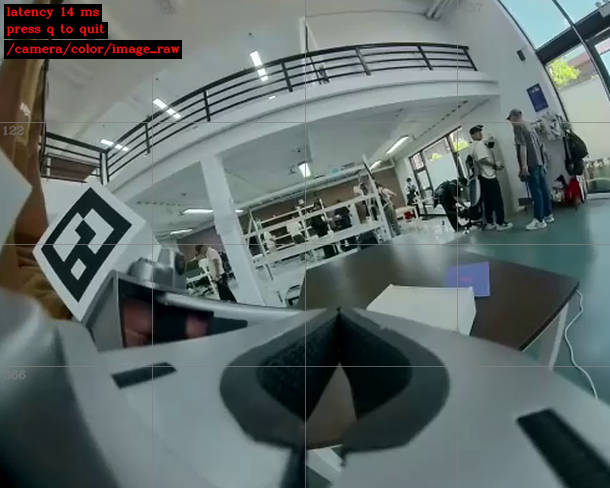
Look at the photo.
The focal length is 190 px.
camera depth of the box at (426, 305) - 38cm
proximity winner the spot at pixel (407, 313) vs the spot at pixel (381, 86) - The spot at pixel (407, 313)
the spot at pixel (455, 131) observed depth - 357cm
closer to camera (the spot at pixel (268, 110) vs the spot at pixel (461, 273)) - The spot at pixel (461, 273)
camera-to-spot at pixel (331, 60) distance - 219cm
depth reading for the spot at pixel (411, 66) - 208cm
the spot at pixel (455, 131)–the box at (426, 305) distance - 593cm
